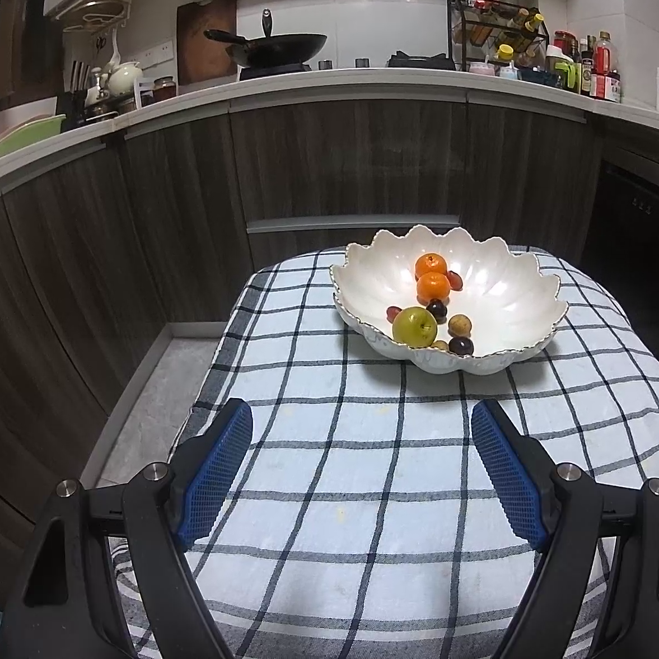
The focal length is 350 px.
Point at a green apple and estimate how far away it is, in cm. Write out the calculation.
Pixel: (414, 323)
Opposite edges: (392, 326), (437, 326)
Apparent span = 437 - 392 = 45 px
True span ≈ 4.6 cm
Depth = focal length * true span / apparent span = 350 * 4.6 / 45 = 35.8 cm
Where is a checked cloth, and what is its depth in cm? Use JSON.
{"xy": [360, 533], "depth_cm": 21.5}
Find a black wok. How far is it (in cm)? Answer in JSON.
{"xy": [267, 51], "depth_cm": 75.8}
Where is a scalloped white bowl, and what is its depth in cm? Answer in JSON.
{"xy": [513, 306], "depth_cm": 42.4}
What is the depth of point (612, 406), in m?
0.28
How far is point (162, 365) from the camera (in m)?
1.04
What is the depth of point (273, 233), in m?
0.90
